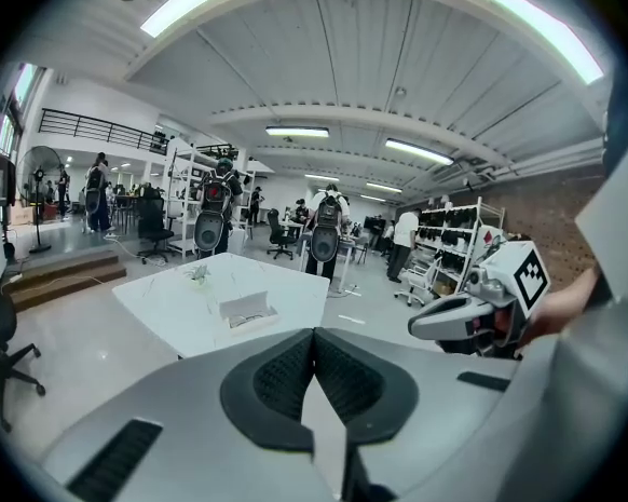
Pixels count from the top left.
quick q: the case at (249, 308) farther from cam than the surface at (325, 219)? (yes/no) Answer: no
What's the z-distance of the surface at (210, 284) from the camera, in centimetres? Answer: 59.1 centimetres
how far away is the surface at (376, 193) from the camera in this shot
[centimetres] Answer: 508.5 centimetres
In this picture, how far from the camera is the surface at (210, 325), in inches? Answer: 15.1 inches
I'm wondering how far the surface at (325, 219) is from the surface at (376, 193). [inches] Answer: 152.1 inches
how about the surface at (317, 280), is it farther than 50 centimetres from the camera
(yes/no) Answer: yes
